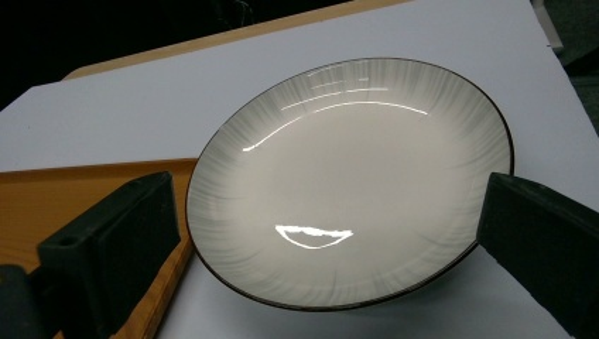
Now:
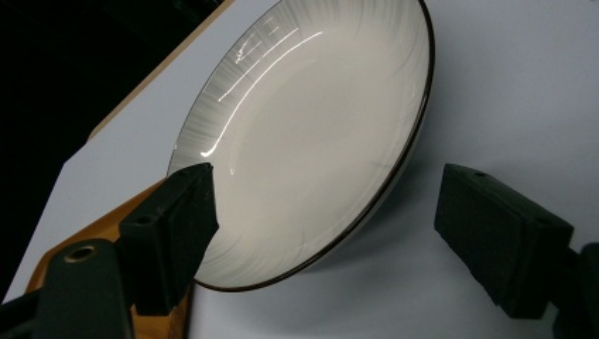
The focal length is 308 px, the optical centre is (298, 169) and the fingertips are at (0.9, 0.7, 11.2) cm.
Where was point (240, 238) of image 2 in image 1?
[260, 250]
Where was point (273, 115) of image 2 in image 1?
[317, 149]
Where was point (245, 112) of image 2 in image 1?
[289, 133]
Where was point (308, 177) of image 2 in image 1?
[344, 219]
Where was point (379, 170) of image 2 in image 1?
[433, 246]
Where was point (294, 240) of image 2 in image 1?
[325, 276]
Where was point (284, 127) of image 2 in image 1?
[326, 165]
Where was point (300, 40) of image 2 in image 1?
[365, 99]
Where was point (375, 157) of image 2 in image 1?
[428, 233]
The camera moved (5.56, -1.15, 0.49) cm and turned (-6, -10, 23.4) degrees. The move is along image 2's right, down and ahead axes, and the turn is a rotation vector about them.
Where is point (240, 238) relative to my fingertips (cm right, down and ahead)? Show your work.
Match in image 1: (260, 250)
Lens distortion: small
With the camera's turn undone = (260, 250) rotated by (6, 10, -23.4) degrees = (341, 215)
Shift in x = 341 - 240 = 101 px
Pixels from centre = 341 - 298 = 43 px
Depth = (focal length * move right - pixels from centre * move ahead) / shift = (308 * 5.56 - 43 * 0.49) / 101 = (1712.48 - 21.07) / 101 = 1691.41 / 101 = 16.7 cm
Right of the camera = (x - centre x) * depth / focal length = (240 - 298) * 16.7 / 308 = -3.1 cm
Down from the camera = (y - centre y) * depth / focal length = (238 - 169) * 16.7 / 308 = 3.7 cm
Offset = (right, down, depth) - fingertips = (-3.1, 3.7, 16.7) - (0.9, 0.7, 11.2) = (-4.0, 3.0, 5.5) cm
Between the fingers? no
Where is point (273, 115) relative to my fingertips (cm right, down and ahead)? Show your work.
Match in image 1: (317, 149)
Lens distortion: small
With the camera's turn undone = (317, 149) rotated by (6, 10, -23.4) degrees = (355, 99)
Shift in x = 355 - 273 = 82 px
Pixels from centre = 355 - 298 = 57 px
Depth = (focal length * move right - pixels from centre * move ahead) / shift = (308 * 5.56 - 57 * 0.49) / 82 = (1712.48 - 27.93) / 82 = 1684.55 / 82 = 20.5 cm
Right of the camera = (x - centre x) * depth / focal length = (273 - 298) * 20.5 / 308 = -1.7 cm
Down from the camera = (y - centre y) * depth / focal length = (115 - 169) * 20.5 / 308 = -3.6 cm
Offset = (right, down, depth) - fingertips = (-1.7, -3.6, 20.5) - (0.9, 0.7, 11.2) = (-2.6, -4.3, 9.3) cm
Between the fingers? no
